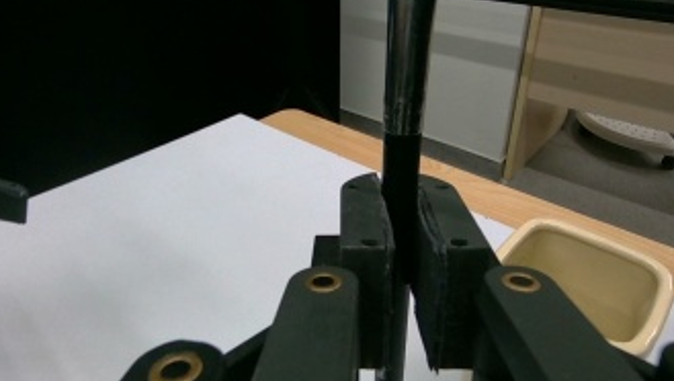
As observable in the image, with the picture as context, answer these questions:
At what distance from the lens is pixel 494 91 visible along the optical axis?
57.57 inches

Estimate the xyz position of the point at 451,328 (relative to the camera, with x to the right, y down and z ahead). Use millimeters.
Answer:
(20, 25, 79)

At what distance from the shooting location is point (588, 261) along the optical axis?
0.842 ft

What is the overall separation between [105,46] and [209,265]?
929mm

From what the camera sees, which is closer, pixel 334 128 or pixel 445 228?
pixel 445 228

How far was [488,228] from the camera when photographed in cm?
42.7

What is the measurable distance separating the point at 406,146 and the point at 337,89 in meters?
1.61

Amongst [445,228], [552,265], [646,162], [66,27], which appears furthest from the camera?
[646,162]

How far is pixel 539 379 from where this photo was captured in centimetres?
5.2

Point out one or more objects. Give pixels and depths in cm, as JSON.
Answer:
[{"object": "utensil", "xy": [406, 52], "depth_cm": 7.8}]

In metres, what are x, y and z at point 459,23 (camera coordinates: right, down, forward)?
(0.403, -0.546, 1.428)

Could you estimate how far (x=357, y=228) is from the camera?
82 mm

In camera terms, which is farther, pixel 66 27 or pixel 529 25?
pixel 529 25

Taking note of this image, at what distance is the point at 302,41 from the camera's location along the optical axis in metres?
1.51

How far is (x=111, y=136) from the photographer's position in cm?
120.1

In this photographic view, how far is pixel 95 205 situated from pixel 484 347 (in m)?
0.50

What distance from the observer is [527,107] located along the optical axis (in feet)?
4.83

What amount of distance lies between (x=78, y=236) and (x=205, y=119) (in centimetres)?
102.4
